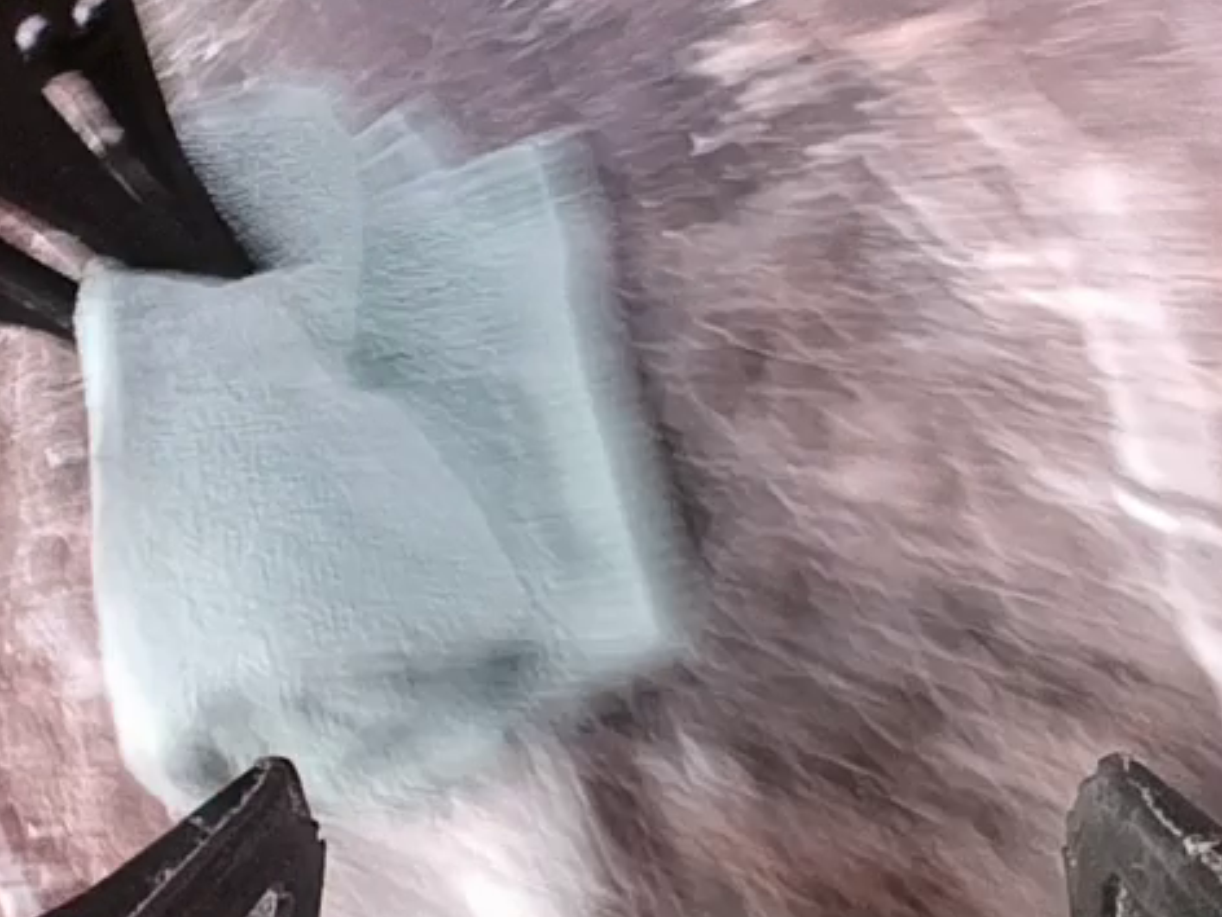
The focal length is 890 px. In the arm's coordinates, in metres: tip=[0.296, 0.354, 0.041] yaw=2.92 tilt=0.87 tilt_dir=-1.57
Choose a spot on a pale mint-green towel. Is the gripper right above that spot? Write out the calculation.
Pale mint-green towel: pixel (475, 475)
Going straight down, the gripper lands at: (754, 799)
Gap right in the image ≈ -0.046 m
Gap up in the image ≈ 0.053 m
Image right, in the arm's axes = (cos(yaw), sin(yaw)) = (cos(2.92), sin(2.92)) = (-0.976, 0.220)
Image up, in the arm's axes = (-sin(yaw), cos(yaw)) = (-0.220, -0.976)
Move = gap right * image right + gap up * image up = -0.046 * (-0.976, 0.220) + 0.053 * (-0.220, -0.976) = (0.033, -0.062) m
Goal = tip + move = (0.296, 0.354) + (0.033, -0.062) = (0.329, 0.292) m
Length of the move = sqrt(0.033^2 + (-0.062)^2) = 0.070 m
Lined up (within 0.02 m)? 0.070 >= 0.02, so no
